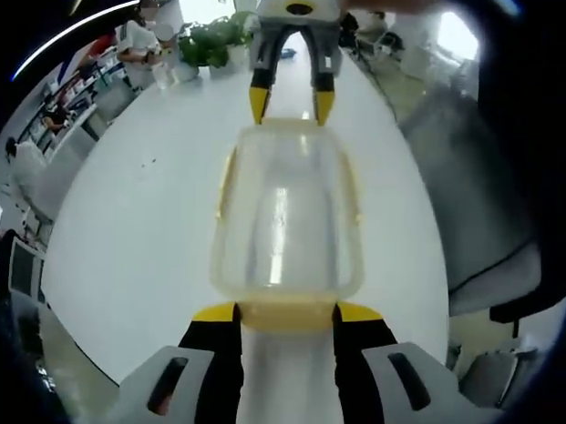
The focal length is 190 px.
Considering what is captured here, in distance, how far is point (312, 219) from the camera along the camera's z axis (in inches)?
9.53

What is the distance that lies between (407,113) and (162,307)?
63.8 cm

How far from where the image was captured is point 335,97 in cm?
45.2

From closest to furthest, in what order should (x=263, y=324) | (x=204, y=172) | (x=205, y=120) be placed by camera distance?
(x=263, y=324) → (x=204, y=172) → (x=205, y=120)

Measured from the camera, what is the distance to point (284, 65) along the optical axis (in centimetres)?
62.6

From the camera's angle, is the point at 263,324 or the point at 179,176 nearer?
the point at 263,324

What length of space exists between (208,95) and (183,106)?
0.090m

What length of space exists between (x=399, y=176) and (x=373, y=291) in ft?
0.710

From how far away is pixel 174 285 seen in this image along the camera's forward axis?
9.48 inches

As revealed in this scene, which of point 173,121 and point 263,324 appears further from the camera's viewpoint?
point 173,121

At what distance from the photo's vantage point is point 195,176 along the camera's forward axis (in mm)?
339

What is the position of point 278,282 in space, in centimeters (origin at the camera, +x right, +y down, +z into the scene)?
(-0.5, 8.2, 21.4)

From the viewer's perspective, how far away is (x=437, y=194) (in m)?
0.284

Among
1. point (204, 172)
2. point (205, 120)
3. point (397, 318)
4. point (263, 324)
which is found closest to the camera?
point (263, 324)

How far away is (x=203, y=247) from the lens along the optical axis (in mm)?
269

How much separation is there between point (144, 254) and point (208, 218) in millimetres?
139

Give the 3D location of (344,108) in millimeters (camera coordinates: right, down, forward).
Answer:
(153, -261, 421)

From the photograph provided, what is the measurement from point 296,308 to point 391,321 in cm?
18.1

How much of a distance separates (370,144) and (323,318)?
35.5 cm

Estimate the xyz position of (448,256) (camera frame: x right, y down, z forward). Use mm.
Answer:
(283, 75, 233)

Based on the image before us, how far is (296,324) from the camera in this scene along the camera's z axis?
109mm

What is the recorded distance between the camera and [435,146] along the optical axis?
296 mm

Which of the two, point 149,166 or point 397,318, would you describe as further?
point 149,166
